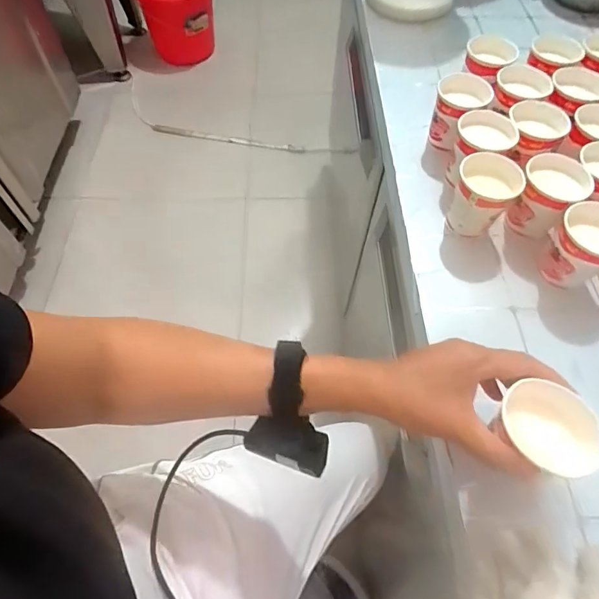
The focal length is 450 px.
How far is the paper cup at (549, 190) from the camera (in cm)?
51.1
